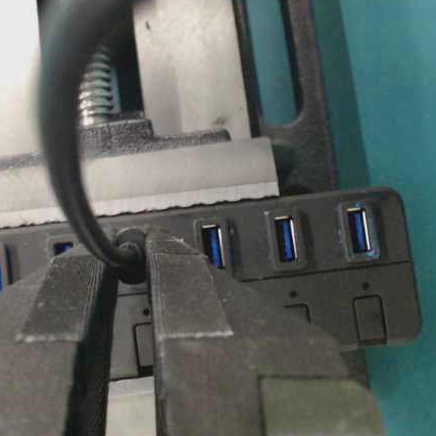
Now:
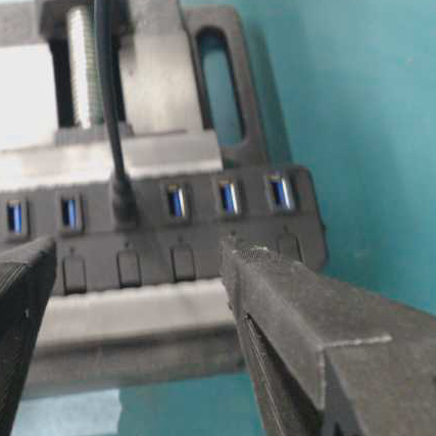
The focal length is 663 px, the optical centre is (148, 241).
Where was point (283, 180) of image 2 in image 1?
[364, 213]
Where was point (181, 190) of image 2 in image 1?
[221, 230]
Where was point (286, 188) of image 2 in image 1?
[368, 225]
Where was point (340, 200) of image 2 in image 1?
[423, 195]
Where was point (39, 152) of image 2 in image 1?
[22, 169]
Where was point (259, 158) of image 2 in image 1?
[321, 142]
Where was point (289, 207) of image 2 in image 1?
[372, 254]
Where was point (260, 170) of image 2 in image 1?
[332, 198]
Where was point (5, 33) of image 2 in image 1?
out of view
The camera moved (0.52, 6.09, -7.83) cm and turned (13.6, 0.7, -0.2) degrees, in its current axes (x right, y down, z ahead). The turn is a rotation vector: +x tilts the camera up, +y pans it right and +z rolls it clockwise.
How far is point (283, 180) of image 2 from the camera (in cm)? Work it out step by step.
Match in image 1: (364, 213)
Lens distortion: small
Without the rotation = (364, 213) rotated by (-13.6, -0.7, 0.2) degrees = (359, 373)
Shift in y = 373 − 180 = 193 px
Pixels from centre = 373 − 241 = 132 px
Depth = (focal length × move down − pixels from centre × move ahead) ÷ shift = (663 × 6.09 − 132 × (-7.83)) ÷ 193 = (4037.67 − (-1033.56)) ÷ 193 = 5071.23 ÷ 193 = 26.3 cm
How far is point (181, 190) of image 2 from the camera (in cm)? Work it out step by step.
Match in image 1: (221, 230)
Lens distortion: small
Without the rotation = (221, 230) rotated by (-13.6, -0.7, 0.2) degrees = (214, 390)
Shift in y = 390 − 190 = 200 px
Pixels from centre = 390 − 241 = 149 px
Depth = (focal length × move down − pixels from centre × move ahead) ÷ shift = (663 × 6.09 − 149 × (-7.83)) ÷ 200 = (4037.67 − (-1166.67)) ÷ 200 = 5204.34 ÷ 200 = 26.0 cm
